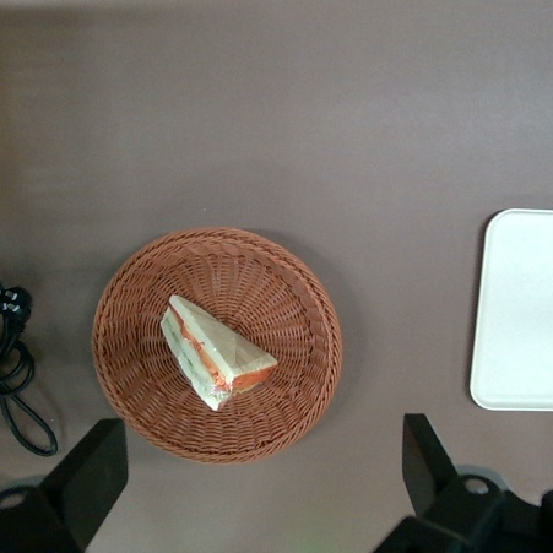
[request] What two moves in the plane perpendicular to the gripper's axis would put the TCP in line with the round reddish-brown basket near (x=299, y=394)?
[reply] left: 2.0 centimeters, down: 18.0 centimeters
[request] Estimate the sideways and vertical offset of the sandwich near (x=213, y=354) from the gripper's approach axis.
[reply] left: 10.6 centimeters, down: 9.9 centimeters
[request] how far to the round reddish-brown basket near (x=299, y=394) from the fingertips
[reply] 44.8 centimeters
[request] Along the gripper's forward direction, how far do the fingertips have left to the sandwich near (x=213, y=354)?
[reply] 32.9 centimeters
